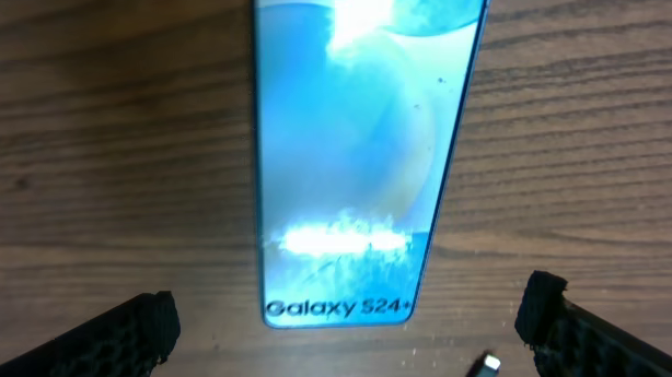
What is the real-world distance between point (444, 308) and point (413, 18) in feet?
0.480

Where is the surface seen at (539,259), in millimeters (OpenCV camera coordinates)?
(105, 37, 182)

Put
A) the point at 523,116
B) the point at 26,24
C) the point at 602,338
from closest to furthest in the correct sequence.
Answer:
the point at 602,338
the point at 26,24
the point at 523,116

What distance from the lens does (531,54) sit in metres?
0.132

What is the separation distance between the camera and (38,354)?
0.205 ft

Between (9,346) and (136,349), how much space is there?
0.475 ft

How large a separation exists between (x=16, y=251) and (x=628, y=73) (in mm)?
259

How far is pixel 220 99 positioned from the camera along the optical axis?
12.6 cm

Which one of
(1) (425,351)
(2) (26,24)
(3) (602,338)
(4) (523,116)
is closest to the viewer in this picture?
(3) (602,338)

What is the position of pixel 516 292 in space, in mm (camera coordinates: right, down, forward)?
(98, 56, 192)

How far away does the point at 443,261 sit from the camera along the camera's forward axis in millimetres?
175

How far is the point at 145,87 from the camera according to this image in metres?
0.122

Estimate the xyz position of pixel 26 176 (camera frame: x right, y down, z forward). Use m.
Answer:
(-0.116, -0.005, 0.131)

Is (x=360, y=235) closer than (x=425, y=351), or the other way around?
(x=360, y=235)

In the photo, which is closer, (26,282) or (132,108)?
(132,108)

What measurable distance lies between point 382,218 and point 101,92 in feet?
0.369

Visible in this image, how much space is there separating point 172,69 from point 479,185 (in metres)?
0.131

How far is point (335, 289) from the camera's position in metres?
0.162

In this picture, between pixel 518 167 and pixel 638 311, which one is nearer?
pixel 518 167

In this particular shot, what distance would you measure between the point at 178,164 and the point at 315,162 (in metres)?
0.053

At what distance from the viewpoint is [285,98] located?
11.9 cm

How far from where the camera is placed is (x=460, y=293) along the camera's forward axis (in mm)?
187

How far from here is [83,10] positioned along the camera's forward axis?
0.358ft
